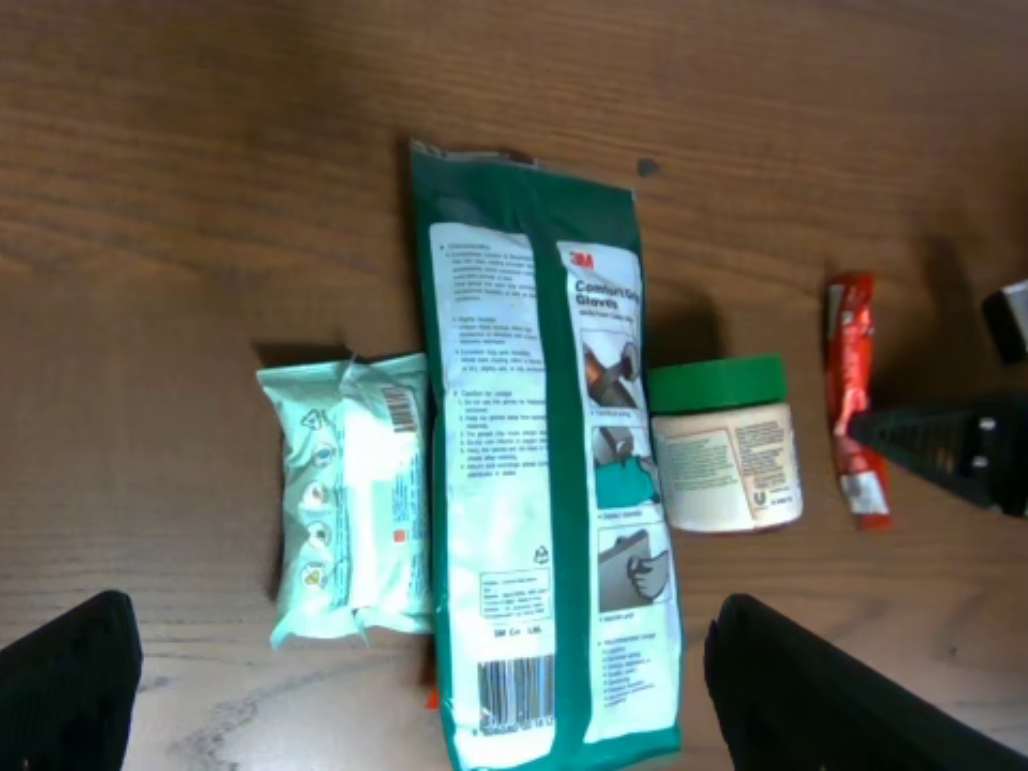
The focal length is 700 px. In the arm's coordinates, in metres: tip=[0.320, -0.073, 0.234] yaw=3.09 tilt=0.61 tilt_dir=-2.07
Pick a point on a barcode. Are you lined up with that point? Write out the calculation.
Barcode: pixel (515, 682)
Going straight down, the gripper lands at: (266, 502)
Offset right in the image ≈ 0.101 m
Offset up in the image ≈ -0.073 m
Image right, in the arm's axes = (cos(yaw), sin(yaw)) = (cos(3.09), sin(3.09)) = (-0.999, 0.052)
Image up, in the arm's axes = (-sin(yaw), cos(yaw)) = (-0.052, -0.999)
Move = offset right × image right + offset up × image up = 0.101 × (-0.999, 0.052) + (-0.073) × (-0.052, -0.999) = (-0.097, 0.078) m
Goal = tip + move = (0.320, -0.073) + (-0.097, 0.078) = (0.223, 0.005) m
Distance to move = √((-0.097)² + 0.078²) = 0.124 m
Lined up (within 0.02 m)? 0.124 ≥ 0.02, so no
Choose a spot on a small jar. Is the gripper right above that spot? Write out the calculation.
Small jar: pixel (720, 410)
Going straight down, the gripper lands at: (266, 502)
Offset right in the image ≈ 0.202 m
Offset up in the image ≈ 0.044 m
Image right, in the arm's axes = (cos(yaw), sin(yaw)) = (cos(3.09), sin(3.09)) = (-0.999, 0.052)
Image up, in the arm's axes = (-sin(yaw), cos(yaw)) = (-0.052, -0.999)
Move = offset right × image right + offset up × image up = 0.202 × (-0.999, 0.052) + 0.044 × (-0.052, -0.999) = (-0.204, -0.033) m
Goal = tip + move = (0.320, -0.073) + (-0.204, -0.033) = (0.116, -0.106) m
Distance to move = √((-0.204)² + (-0.033)²) = 0.207 m
Lined up (within 0.02 m)? 0.207 ≥ 0.02, so no
